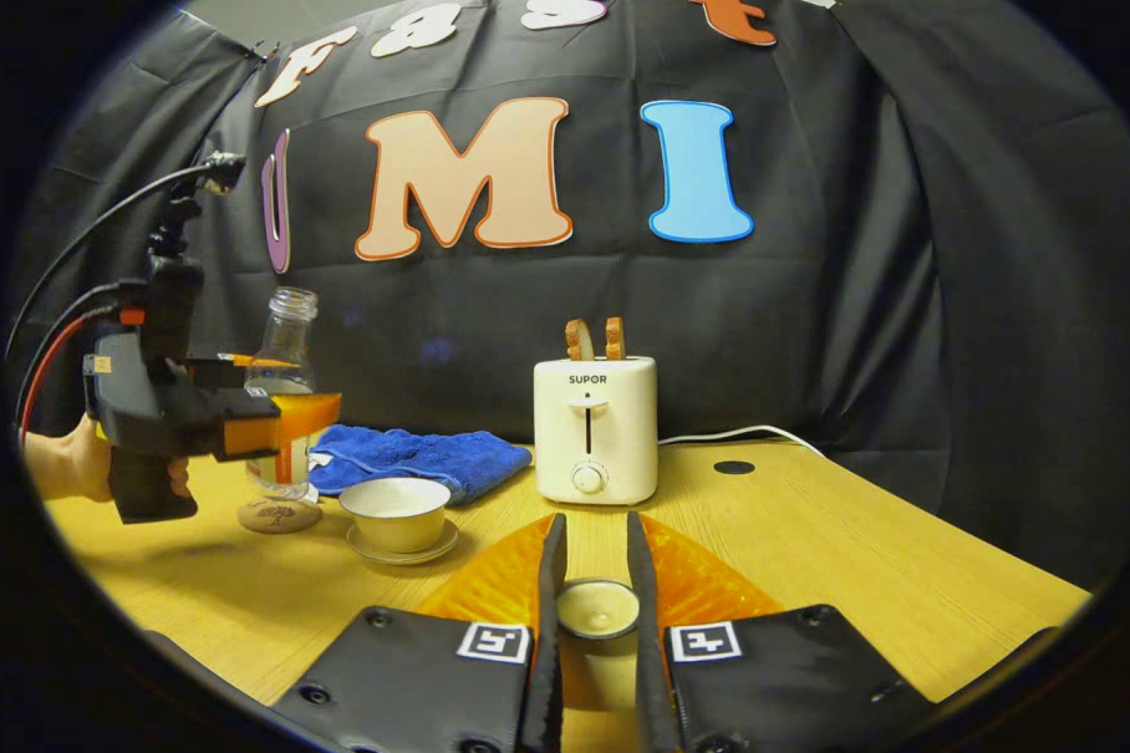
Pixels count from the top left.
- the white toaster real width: 125 mm.
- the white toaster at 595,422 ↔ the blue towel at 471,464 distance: 158 mm.
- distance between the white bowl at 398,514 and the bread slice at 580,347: 297 mm.
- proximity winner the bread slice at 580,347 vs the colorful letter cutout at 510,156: The bread slice.
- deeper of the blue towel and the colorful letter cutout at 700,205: The colorful letter cutout.
